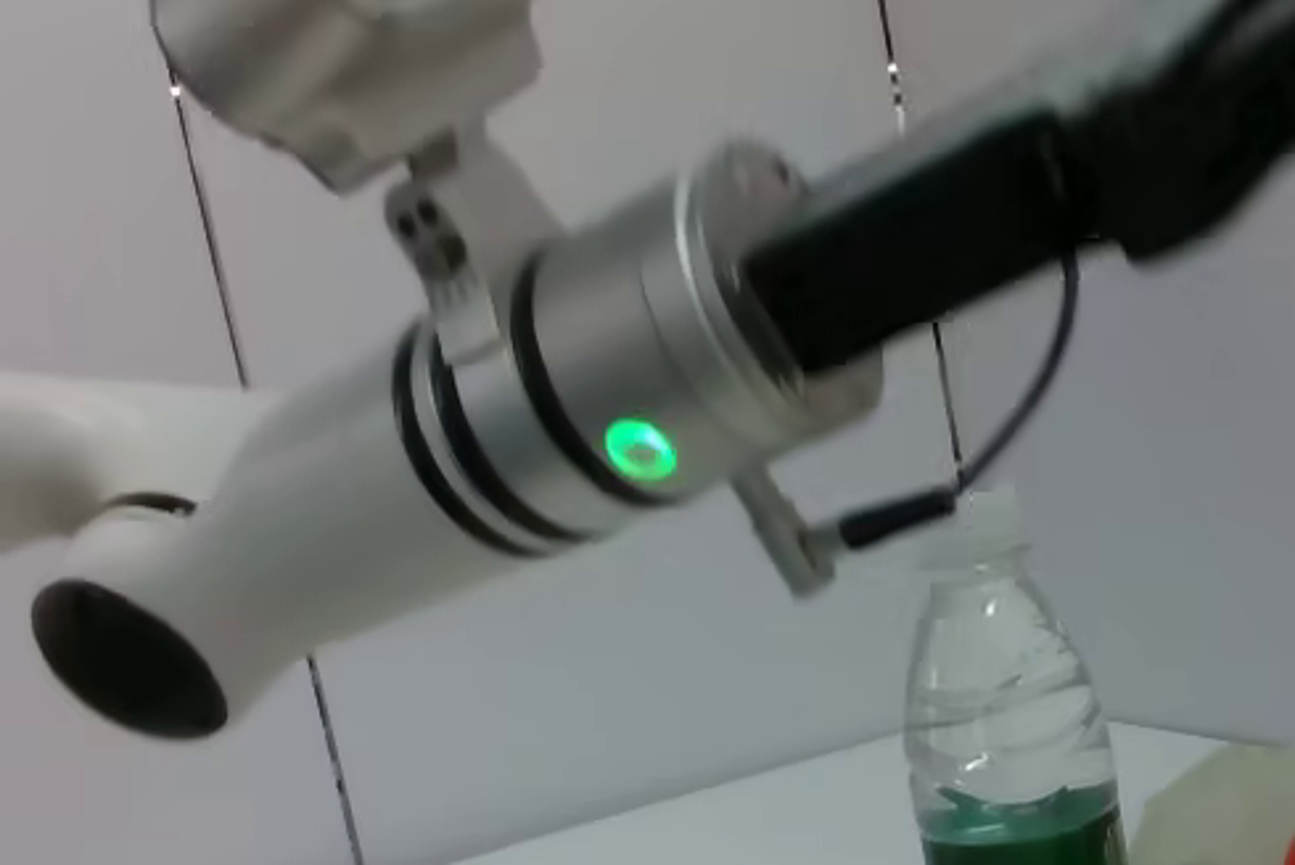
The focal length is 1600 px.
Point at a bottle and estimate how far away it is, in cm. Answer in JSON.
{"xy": [1029, 861], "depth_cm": 44.2}
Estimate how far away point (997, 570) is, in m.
0.446
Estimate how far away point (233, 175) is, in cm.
83.4
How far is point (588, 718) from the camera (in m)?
0.929
